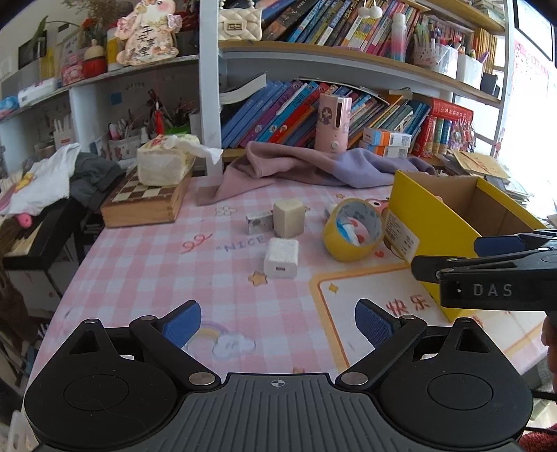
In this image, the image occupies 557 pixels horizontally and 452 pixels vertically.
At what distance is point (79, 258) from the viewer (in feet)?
1.903

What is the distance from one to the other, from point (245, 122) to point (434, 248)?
55.4cm

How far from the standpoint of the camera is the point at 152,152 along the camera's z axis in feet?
1.332

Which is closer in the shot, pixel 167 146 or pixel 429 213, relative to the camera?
pixel 429 213

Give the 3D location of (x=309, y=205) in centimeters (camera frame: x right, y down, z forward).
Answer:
(5.9, -6.9, 50.8)

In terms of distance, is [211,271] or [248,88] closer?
[211,271]

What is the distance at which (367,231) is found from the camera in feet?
1.451

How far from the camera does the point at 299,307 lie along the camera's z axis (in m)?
0.302

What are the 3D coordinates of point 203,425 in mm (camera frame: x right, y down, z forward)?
(-16, 40, 43)

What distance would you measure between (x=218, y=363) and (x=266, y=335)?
6.1cm

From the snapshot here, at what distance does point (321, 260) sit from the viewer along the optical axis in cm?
37.2

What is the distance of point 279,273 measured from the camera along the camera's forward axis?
33.9 centimetres

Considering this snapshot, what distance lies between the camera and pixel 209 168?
0.609 meters

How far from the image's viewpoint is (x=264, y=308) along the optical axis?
0.977 feet

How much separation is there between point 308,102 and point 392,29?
1.125 feet

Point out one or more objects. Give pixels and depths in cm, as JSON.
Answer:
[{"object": "wooden chess box", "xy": [146, 202], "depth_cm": 41.0}, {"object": "tissue pack", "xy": [164, 163], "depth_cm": 42.3}, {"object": "pink-purple cloth", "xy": [313, 169], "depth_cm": 57.6}, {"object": "pink dispenser", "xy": [332, 122], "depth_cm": 58.0}]

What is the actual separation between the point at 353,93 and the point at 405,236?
18.63 inches

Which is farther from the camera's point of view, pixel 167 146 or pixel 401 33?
pixel 401 33
